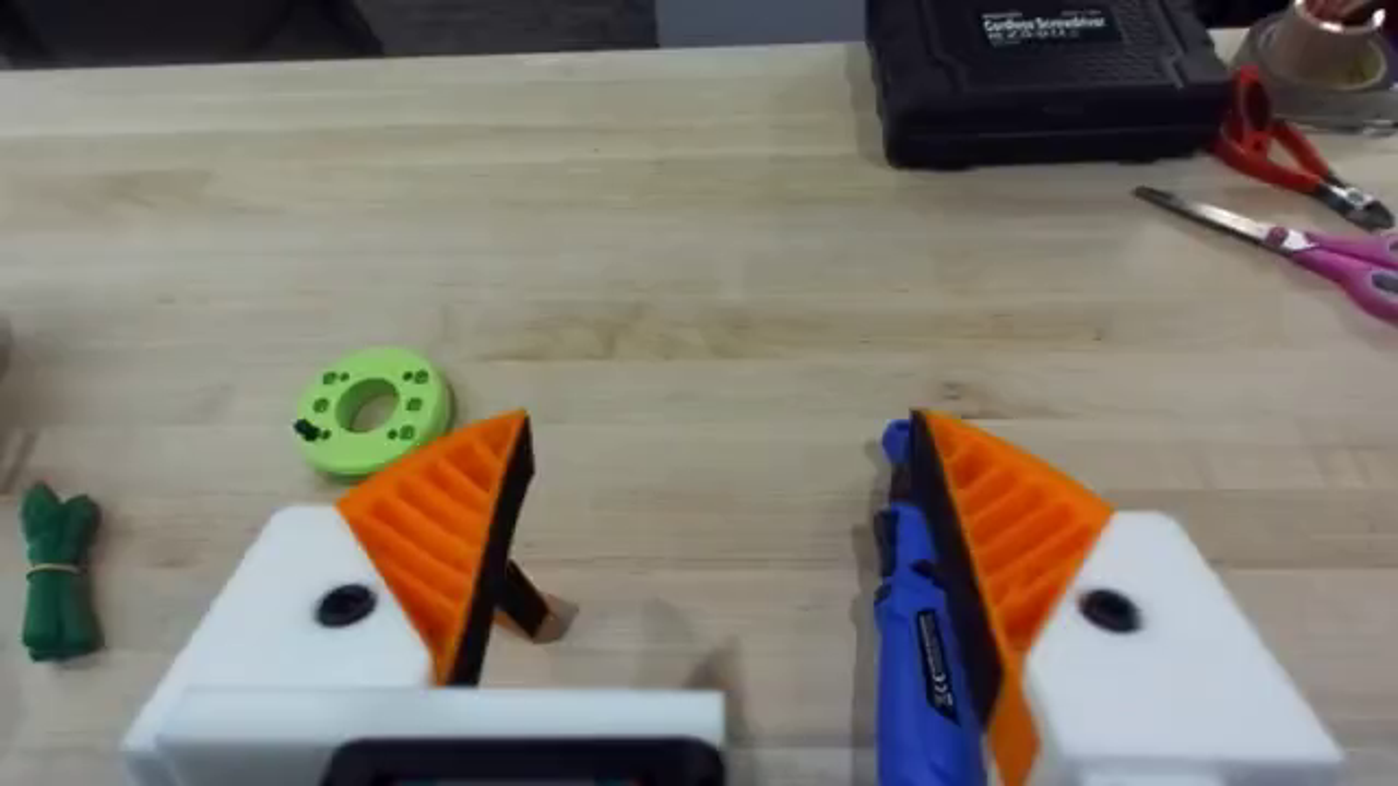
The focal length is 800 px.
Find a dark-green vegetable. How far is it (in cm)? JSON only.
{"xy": [53, 573], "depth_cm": 43.2}
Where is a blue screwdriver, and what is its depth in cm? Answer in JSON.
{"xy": [918, 634], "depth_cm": 37.2}
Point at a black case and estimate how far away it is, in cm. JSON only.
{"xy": [1049, 64], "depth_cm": 54.6}
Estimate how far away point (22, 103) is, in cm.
68.1
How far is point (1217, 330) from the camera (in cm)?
50.0
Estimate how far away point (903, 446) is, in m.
0.439
